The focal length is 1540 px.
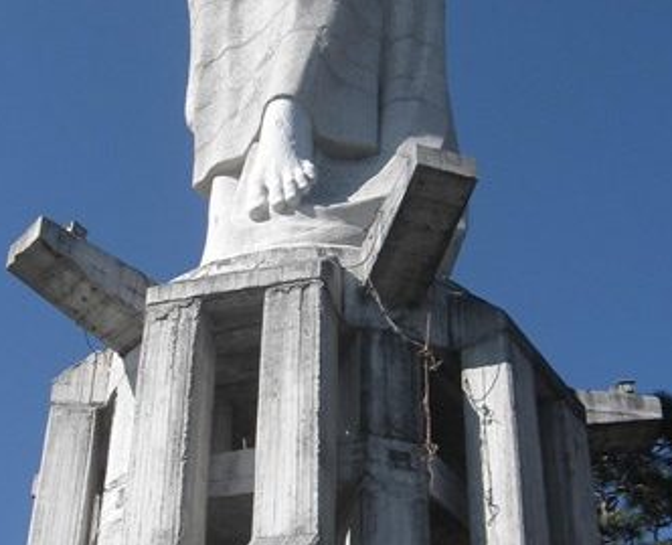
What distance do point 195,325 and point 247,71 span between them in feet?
10.7

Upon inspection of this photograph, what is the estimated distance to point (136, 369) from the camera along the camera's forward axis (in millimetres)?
11055

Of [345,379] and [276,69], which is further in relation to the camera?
[276,69]

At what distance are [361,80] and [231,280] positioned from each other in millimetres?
3026

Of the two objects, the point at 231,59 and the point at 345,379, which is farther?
the point at 231,59

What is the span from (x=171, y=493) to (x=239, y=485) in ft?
2.67

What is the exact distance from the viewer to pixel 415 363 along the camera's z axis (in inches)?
418

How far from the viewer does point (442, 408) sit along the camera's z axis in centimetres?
1154

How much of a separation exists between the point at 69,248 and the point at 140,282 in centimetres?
63

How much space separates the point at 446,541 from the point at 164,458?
2587 mm

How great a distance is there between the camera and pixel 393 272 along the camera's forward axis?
35.1 feet

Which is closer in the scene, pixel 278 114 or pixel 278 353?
pixel 278 353

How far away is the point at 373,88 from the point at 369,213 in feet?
5.20

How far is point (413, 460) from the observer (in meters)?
10.0

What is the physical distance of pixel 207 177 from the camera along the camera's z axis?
12648 millimetres

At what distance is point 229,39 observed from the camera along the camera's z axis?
13181mm

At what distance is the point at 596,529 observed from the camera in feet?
37.2

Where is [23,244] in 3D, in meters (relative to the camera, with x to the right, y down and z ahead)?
(-2.19, -0.20, 10.74)

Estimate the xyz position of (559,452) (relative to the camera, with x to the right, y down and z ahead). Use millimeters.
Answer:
(1642, 1324, 11361)

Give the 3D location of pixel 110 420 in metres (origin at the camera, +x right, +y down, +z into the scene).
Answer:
(-1.68, 1.10, 11.38)

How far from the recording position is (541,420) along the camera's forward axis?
1148 cm
